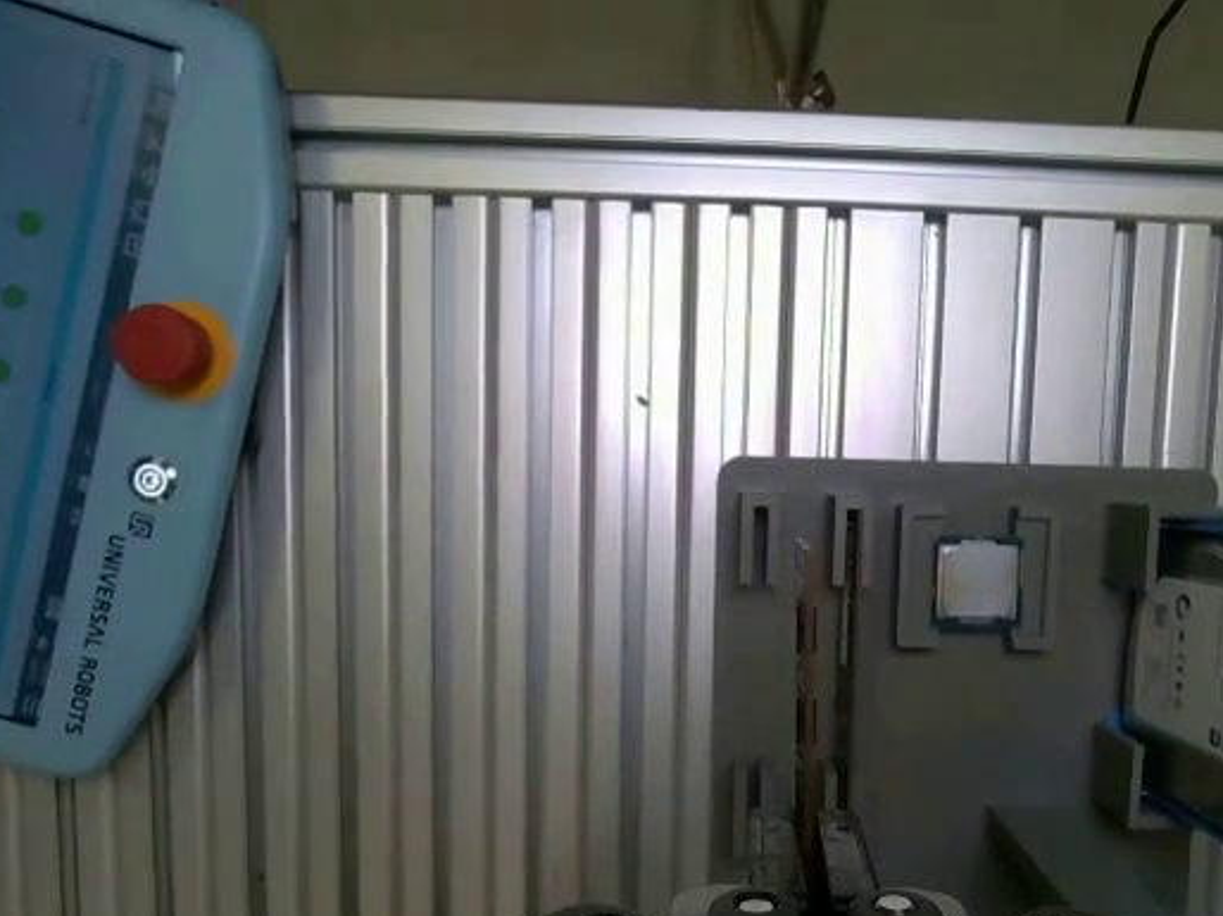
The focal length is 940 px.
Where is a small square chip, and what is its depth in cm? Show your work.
Location: (976, 584)
Endpoints: (975, 624), (979, 538)
Size in the image = sqrt((979 - 975)**2 + (624 - 538)**2) = 86 px
Actual size ~ 3.4 cm
Depth = focal length * actual size / size in the image = 940 * 3.4 / 86 = 37.2 cm
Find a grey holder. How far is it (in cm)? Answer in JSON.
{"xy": [924, 760], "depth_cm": 39.2}
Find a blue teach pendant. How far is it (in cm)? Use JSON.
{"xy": [93, 377], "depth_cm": 34.8}
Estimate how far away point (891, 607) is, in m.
0.383
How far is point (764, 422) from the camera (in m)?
0.385
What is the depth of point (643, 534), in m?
0.388
